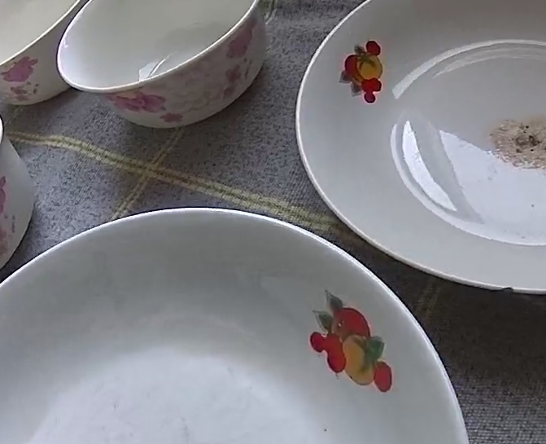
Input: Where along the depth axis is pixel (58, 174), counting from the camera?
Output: 31.5 cm.
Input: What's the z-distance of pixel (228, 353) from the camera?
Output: 16.4 cm.
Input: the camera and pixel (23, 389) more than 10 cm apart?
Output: Yes.
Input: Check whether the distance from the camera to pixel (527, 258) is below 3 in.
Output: No.
